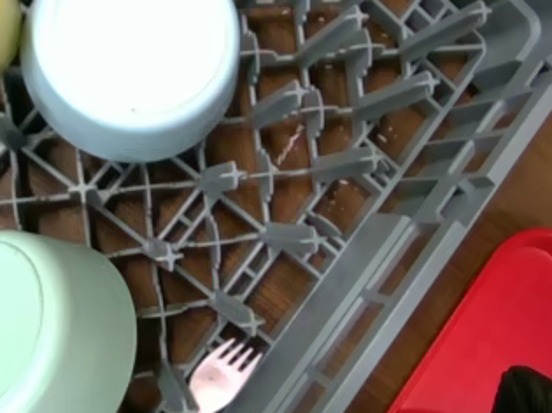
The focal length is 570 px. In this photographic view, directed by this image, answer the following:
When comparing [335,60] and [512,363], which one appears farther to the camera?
[512,363]

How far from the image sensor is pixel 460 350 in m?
0.42

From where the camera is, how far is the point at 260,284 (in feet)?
1.23

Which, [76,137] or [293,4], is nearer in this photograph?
[76,137]

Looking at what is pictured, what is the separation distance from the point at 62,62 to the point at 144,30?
4.1 centimetres

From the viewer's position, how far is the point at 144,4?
0.26 meters

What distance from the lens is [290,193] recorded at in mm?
377

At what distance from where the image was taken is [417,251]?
34.3cm

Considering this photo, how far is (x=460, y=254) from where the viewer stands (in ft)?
1.38

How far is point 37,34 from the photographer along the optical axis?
25.0 cm

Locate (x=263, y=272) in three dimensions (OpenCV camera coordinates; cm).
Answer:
(-0.9, 4.1, 36.2)

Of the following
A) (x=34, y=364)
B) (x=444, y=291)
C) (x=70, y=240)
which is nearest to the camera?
(x=34, y=364)

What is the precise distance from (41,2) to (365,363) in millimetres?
231

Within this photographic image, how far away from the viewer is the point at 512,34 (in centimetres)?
38.4

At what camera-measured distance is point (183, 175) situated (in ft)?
1.15

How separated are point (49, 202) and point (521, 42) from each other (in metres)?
0.31

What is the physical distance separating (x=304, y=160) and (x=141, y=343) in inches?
6.19

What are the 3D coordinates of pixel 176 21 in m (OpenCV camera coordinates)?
(-0.048, -0.088, 0.266)

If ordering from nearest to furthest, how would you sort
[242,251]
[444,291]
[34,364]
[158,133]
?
1. [34,364]
2. [158,133]
3. [242,251]
4. [444,291]

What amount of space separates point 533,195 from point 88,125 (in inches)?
13.06

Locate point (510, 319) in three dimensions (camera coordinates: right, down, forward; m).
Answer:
(0.168, 0.081, 0.430)

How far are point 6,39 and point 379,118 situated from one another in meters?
0.25

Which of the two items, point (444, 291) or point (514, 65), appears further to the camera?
point (444, 291)
